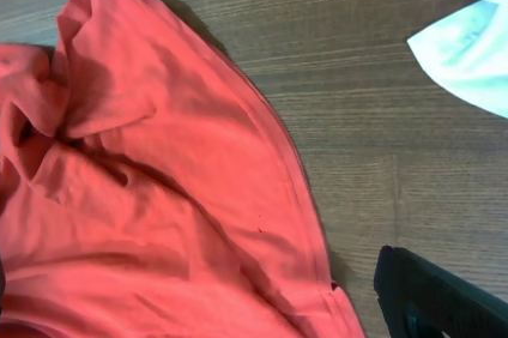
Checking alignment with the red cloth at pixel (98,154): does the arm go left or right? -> I'm going with left.
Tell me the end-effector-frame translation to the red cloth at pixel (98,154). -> Shift 88 millimetres to the left, 96 millimetres down and 225 millimetres forward.
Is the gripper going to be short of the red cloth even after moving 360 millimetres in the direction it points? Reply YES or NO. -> NO
